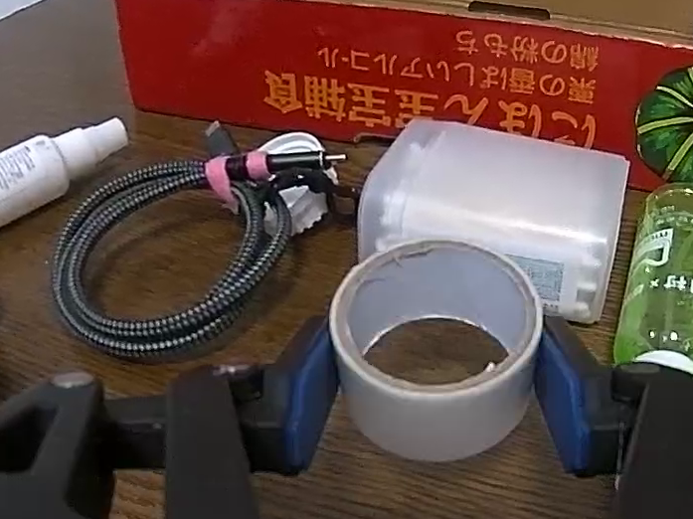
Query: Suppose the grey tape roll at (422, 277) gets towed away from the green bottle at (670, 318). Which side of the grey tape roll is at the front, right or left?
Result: Left.
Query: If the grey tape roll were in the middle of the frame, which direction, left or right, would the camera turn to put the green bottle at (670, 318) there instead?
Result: Right.
